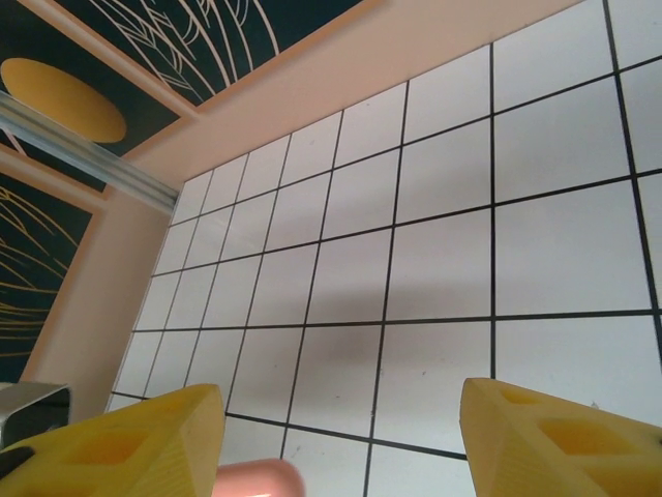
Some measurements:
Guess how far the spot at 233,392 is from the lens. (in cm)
That's 46.8 cm.
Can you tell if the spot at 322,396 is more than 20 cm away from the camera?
Yes
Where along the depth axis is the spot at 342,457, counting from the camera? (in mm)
Somewhere near 347 mm.
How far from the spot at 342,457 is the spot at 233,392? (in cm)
Close to 17.3 cm.
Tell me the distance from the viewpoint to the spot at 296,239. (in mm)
Depth: 506 mm.
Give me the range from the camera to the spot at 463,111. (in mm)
Its depth is about 414 mm.
